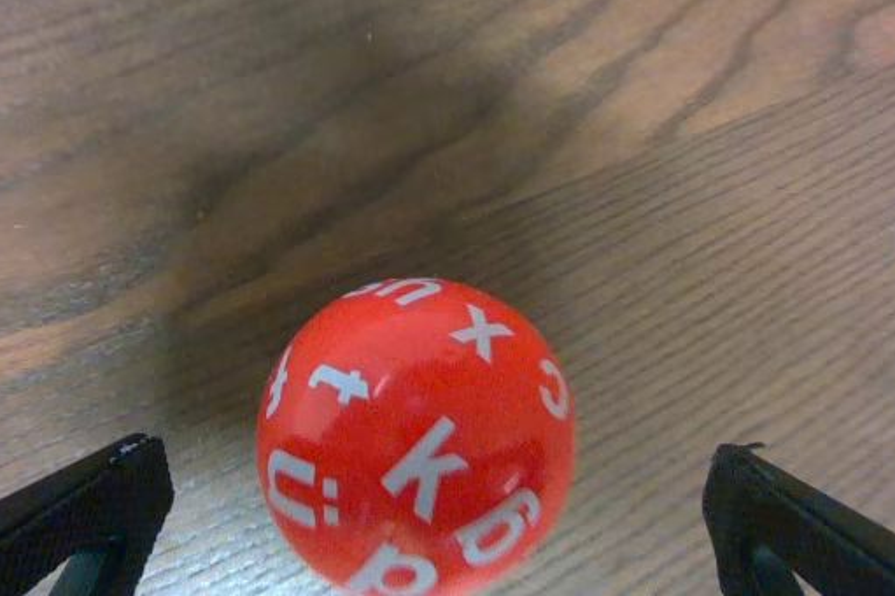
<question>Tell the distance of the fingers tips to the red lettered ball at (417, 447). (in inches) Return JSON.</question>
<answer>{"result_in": 0.5}</answer>
